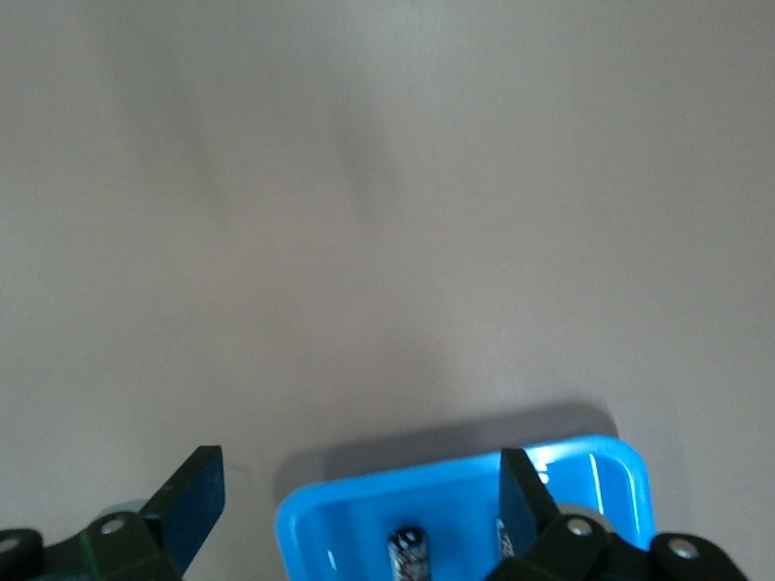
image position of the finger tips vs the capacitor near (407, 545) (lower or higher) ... Higher.
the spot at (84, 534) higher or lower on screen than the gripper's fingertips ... Lower.
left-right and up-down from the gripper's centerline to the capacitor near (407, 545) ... 22 mm right, 136 mm down.
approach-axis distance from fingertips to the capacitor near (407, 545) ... 166 mm.
